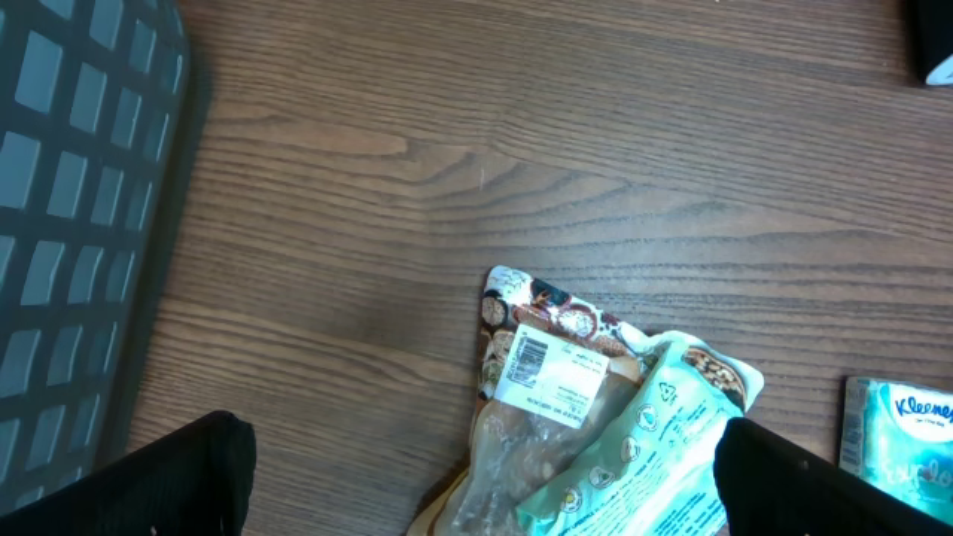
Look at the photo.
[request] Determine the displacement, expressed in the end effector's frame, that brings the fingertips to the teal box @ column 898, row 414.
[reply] Right 21.5 cm, down 10.2 cm, forward 11.7 cm
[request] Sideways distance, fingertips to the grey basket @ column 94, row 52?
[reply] Left 15.2 cm
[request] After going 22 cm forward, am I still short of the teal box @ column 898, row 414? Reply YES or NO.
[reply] NO
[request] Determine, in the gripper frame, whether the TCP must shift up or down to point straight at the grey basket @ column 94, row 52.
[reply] Up
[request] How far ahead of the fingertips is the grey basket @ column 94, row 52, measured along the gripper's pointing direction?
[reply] 13.6 cm
